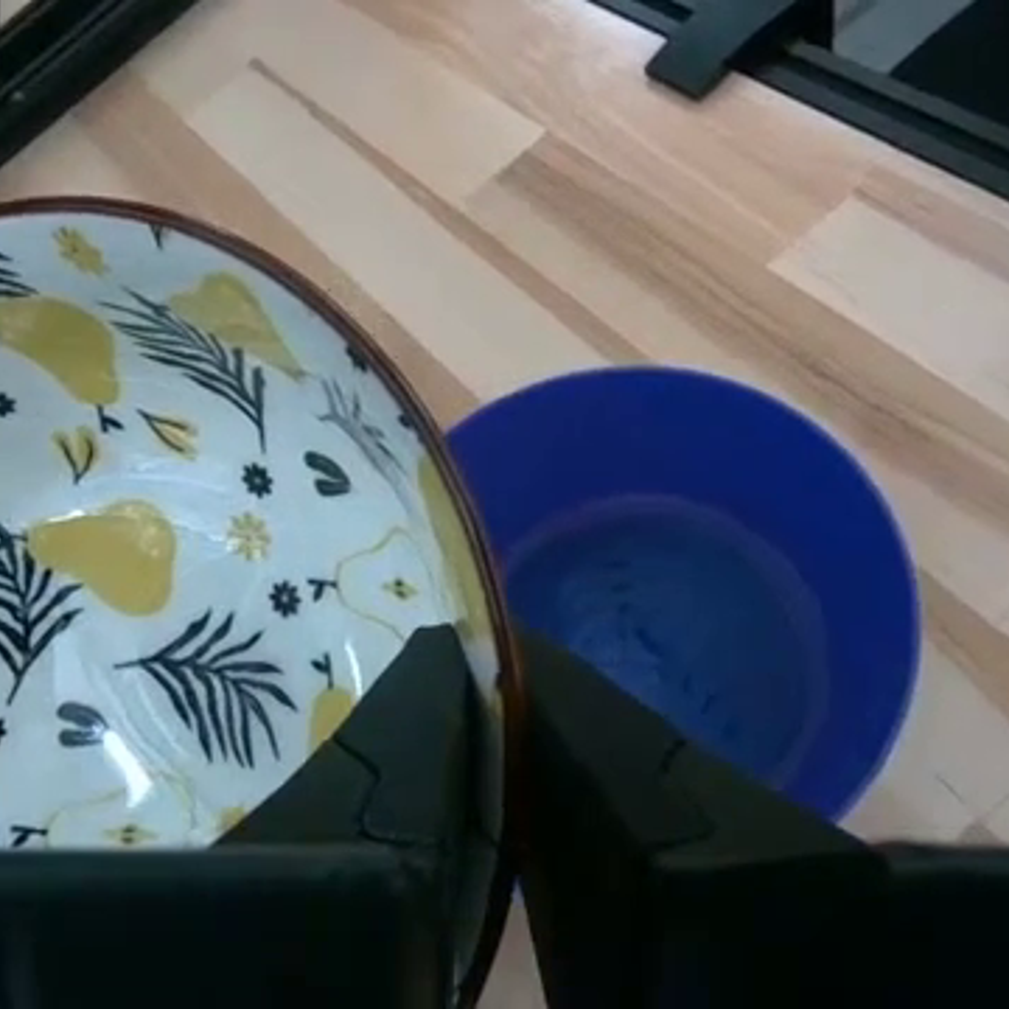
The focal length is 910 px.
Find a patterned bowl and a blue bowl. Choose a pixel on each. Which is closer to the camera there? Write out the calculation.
Patterned bowl: at (54, 601), depth: about 15.9 cm
Blue bowl: at (690, 528), depth: about 23.8 cm
Depths: 15.9 < 23.8
Closer: patterned bowl
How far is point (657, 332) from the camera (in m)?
0.274
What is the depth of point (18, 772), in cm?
15.5
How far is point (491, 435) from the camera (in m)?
0.229
